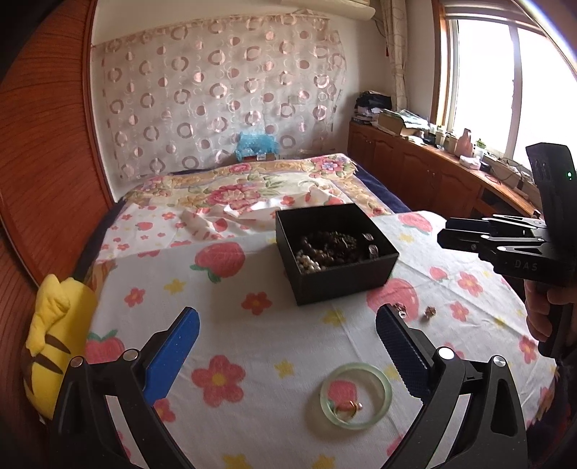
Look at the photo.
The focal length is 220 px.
Which of the spot at x=443, y=152 and the spot at x=348, y=73 is the camera farther from?
Options: the spot at x=443, y=152 | the spot at x=348, y=73
the spot at x=348, y=73
Where along the depth axis is the spot at x=116, y=135, counting from the camera?
Options: 1.37 m | 0.66 m
1.37 m
Please estimate how far the spot at x=116, y=135 lies from the spot at x=427, y=214.
Options: 1.22 m | 2.29 m
2.29 m
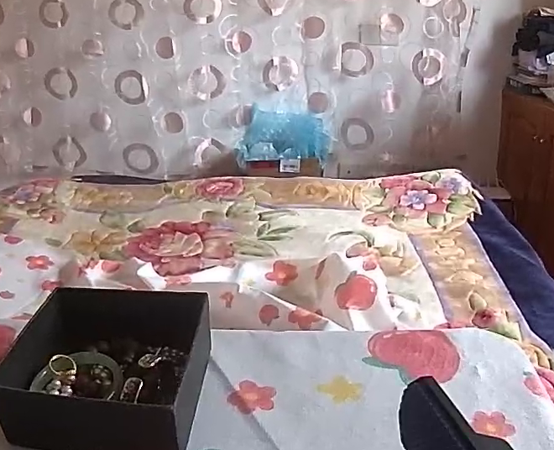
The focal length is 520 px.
Which of the spot at x=147, y=123 and the spot at x=419, y=185 is the camera farther from?
Options: the spot at x=147, y=123 | the spot at x=419, y=185
the spot at x=147, y=123
Where along the depth axis is the spot at x=34, y=78, counting from the camera?
Options: 2.03 m | 1.01 m | 0.71 m | 1.43 m
2.03 m
Please estimate how far the spot at x=260, y=242 lies from the spot at x=258, y=417.
Options: 1.36 m | 0.58 m | 0.88 m | 0.37 m
0.88 m
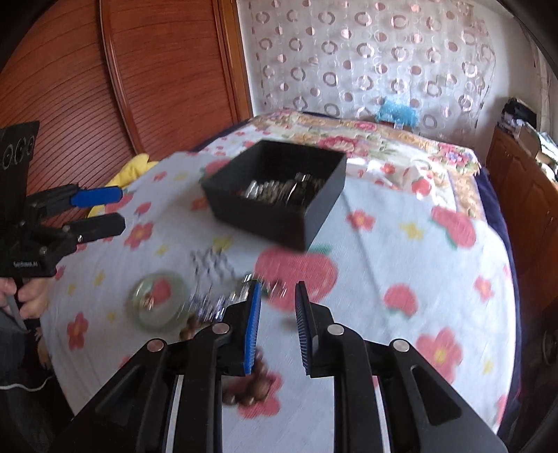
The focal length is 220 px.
Which of the spot at x=309, y=66 and the spot at x=174, y=294 is the camera farther from?
Options: the spot at x=174, y=294 | the spot at x=309, y=66
the spot at x=309, y=66
Where along the depth axis is the spot at x=228, y=107, counting from the camera?
Options: 0.56 m | 1.17 m
1.17 m
Please estimate how far the spot at x=174, y=294 lies from the spot at x=371, y=152.
Options: 0.50 m | 1.03 m | 0.25 m | 2.10 m
1.03 m
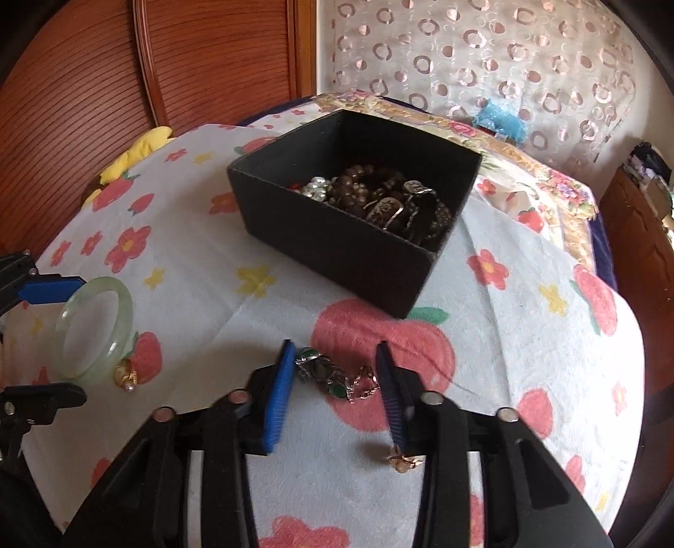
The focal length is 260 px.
Which of the spot at x=394, y=490 and the spot at x=449, y=390 is the camera farther from?
Options: the spot at x=449, y=390 | the spot at x=394, y=490
the spot at x=449, y=390
Where along the depth axis is the spot at x=118, y=352, counting from the camera?
Options: 0.12 m | 0.06 m
0.12 m
Please estimate how far the spot at x=164, y=411 lies from the spot at x=239, y=314.
Options: 0.03 m | 0.15 m | 0.08 m | 0.05 m
0.08 m
